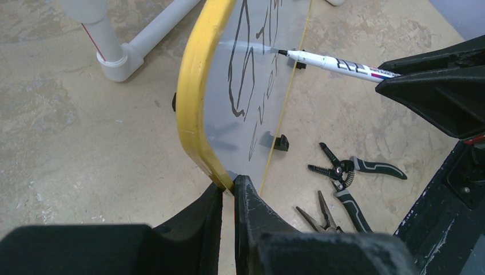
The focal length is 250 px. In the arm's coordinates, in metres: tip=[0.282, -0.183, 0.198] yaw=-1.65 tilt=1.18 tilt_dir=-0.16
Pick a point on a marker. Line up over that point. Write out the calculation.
Marker: pixel (332, 64)
Spot straight below the gripper: (209, 203)
Gap right in the image: about 0.071 m
Gap up in the image: about 0.086 m
Image right, in the arm's axes = (cos(yaw), sin(yaw)) = (cos(-1.65), sin(-1.65)) = (-0.079, -0.997)
Image up, in the arm's axes = (-sin(yaw), cos(yaw)) = (0.997, -0.079)
Move = gap right * image right + gap up * image up = 0.071 * (-0.079, -0.997) + 0.086 * (0.997, -0.079) = (0.080, -0.078) m
Goal = tip + move = (0.282, -0.183) + (0.080, -0.078) = (0.362, -0.261) m
Distance to move = sqrt(0.080^2 + (-0.078)^2) = 0.112 m
Already lined up (within 0.02 m)? 0.112 >= 0.02, so no
